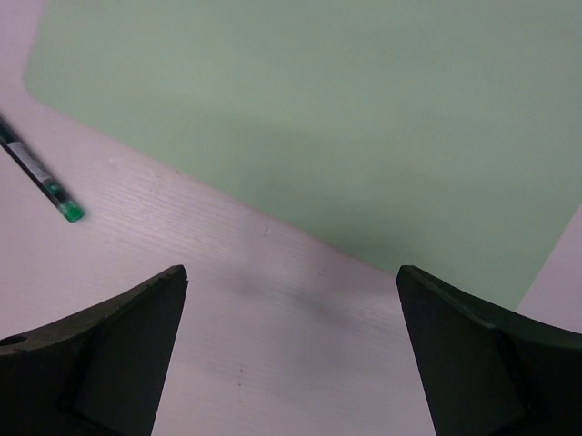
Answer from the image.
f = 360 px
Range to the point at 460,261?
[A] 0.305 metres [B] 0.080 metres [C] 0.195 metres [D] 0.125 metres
[C] 0.195 metres
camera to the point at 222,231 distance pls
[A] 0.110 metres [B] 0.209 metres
[B] 0.209 metres
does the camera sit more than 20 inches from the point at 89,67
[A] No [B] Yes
[A] No
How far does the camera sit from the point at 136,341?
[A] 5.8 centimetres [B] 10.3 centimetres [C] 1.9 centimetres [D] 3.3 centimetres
[B] 10.3 centimetres
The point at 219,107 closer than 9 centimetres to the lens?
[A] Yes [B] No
[B] No
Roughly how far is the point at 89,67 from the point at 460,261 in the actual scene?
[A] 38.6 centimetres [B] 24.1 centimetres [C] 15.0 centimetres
[B] 24.1 centimetres
